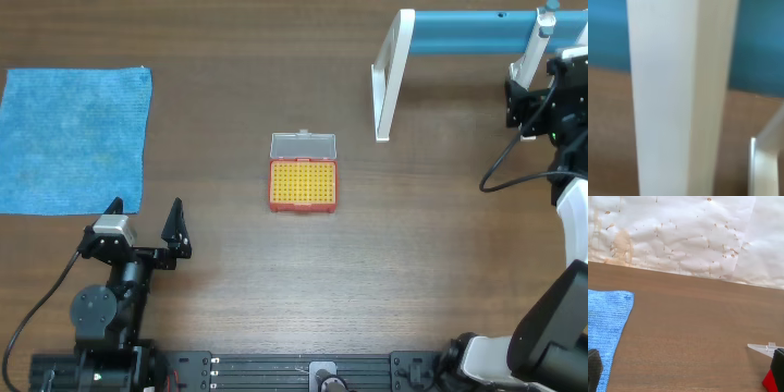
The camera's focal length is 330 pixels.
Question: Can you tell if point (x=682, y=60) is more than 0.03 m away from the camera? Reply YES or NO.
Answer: YES

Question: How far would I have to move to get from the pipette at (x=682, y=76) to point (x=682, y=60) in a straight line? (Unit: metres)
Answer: 0.005 m

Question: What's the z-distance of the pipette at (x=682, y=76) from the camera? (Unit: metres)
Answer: 0.083 m

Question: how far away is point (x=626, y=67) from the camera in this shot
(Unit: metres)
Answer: 0.111 m

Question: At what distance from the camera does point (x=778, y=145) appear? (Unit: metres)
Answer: 0.314 m

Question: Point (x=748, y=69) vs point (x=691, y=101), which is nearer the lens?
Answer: point (x=691, y=101)

